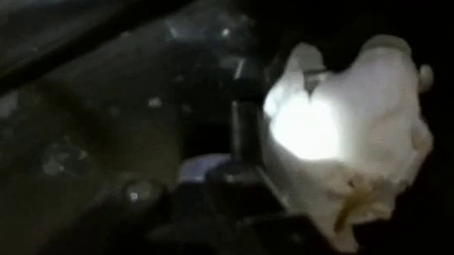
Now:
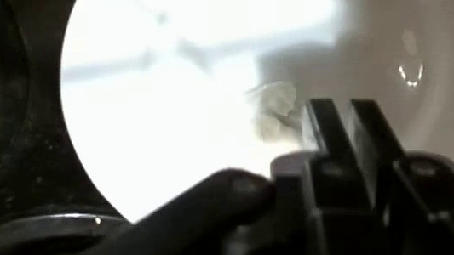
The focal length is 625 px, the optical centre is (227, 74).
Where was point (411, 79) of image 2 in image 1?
out of view
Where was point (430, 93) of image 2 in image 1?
out of view
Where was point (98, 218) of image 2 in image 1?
out of view
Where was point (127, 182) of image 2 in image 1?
out of view
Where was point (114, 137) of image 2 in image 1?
out of view
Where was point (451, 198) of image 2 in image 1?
on the gripper
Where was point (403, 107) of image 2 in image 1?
out of view
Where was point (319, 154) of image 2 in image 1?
on the gripper
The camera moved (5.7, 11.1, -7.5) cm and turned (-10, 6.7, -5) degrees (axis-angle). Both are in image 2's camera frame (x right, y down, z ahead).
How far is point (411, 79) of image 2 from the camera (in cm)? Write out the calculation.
Match in image 1: out of view, so can't triangulate
Depth by eye ≈ 32.3 cm
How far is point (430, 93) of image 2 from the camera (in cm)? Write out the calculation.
Match in image 1: out of view, so can't triangulate
Depth by eye ≈ 32.5 cm
